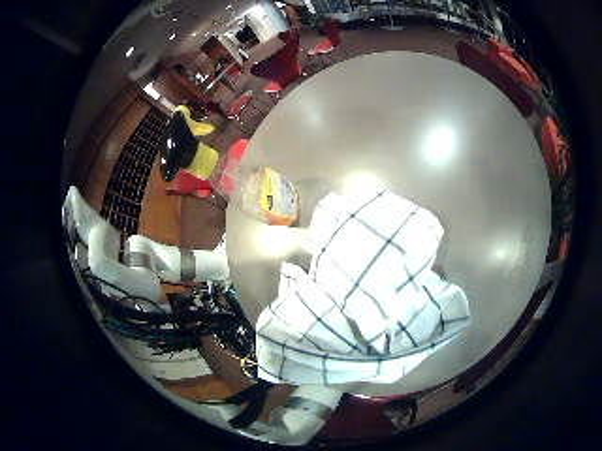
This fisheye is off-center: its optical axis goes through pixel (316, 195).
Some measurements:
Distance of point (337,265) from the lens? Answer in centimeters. 15 centimeters
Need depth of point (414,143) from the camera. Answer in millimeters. 229 millimeters
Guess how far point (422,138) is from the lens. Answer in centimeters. 23 centimeters
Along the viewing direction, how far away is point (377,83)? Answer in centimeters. 32 centimeters
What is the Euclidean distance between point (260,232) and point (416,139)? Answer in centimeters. 37 centimeters
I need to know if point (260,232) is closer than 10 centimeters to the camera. No
